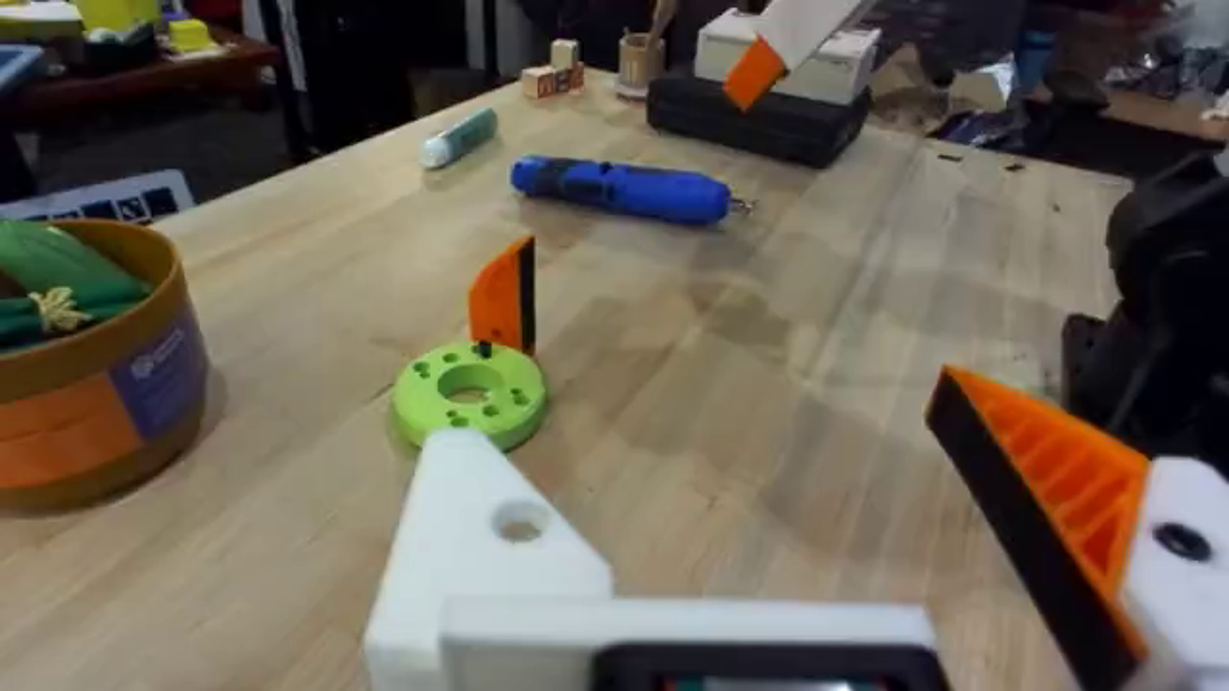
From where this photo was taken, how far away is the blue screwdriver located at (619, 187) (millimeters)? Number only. 631
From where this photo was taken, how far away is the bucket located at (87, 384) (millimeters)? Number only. 316
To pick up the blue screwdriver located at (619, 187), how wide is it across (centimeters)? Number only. 4.6
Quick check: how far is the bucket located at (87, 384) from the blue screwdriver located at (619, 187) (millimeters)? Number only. 432
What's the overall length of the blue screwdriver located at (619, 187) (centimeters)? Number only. 20.7
